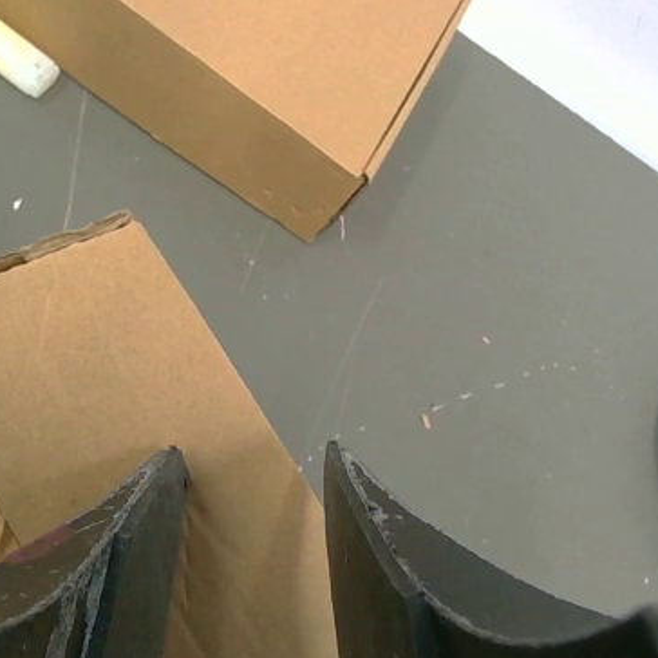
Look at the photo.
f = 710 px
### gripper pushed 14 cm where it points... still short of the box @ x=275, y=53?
Yep.

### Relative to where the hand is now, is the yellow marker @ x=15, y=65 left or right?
I'd say left.

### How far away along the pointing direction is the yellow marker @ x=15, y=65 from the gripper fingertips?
It's 264 mm.

